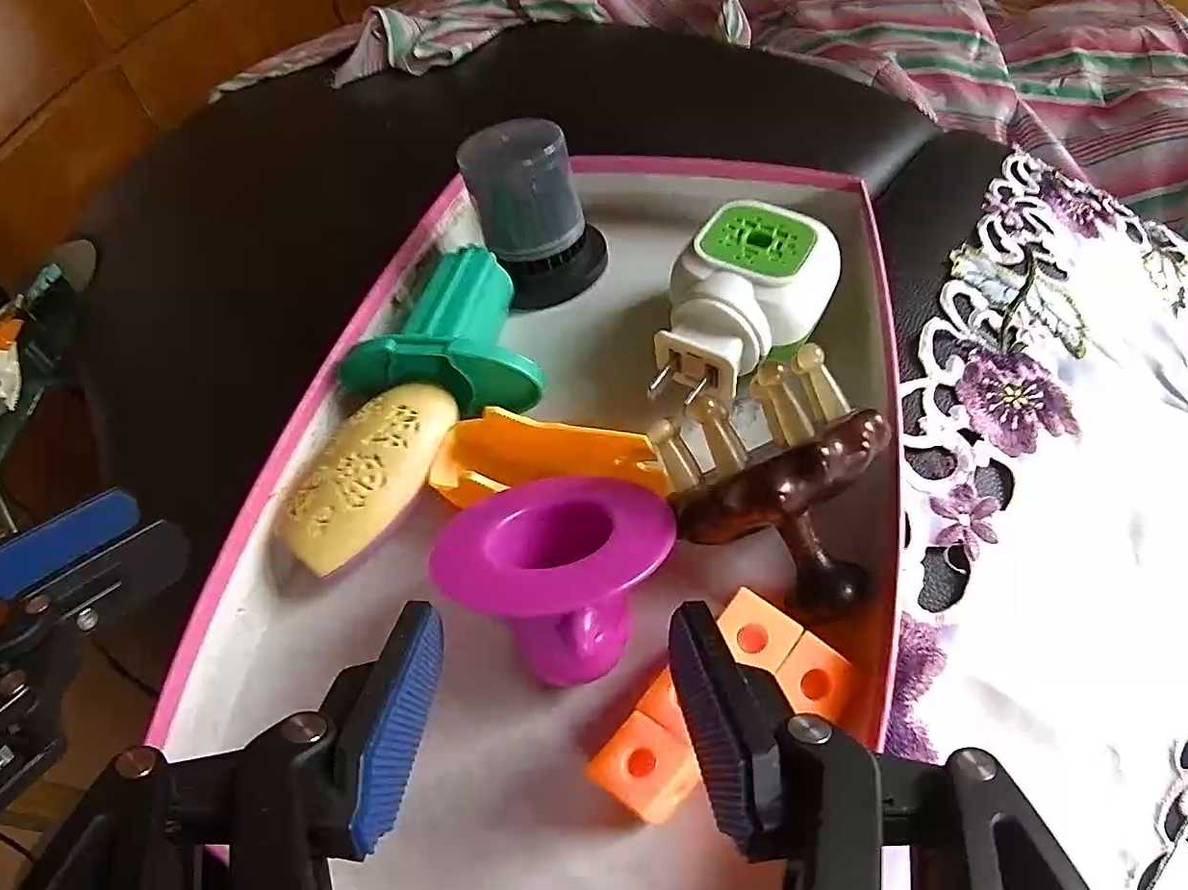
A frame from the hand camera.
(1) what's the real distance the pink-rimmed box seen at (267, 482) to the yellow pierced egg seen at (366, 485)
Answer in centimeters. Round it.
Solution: 4
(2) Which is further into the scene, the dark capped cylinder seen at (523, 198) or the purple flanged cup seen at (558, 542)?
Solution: dark capped cylinder
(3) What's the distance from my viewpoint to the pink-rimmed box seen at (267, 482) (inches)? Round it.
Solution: 7
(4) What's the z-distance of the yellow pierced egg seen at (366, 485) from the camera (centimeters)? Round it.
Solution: 18
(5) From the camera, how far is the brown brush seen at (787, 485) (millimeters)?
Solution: 119
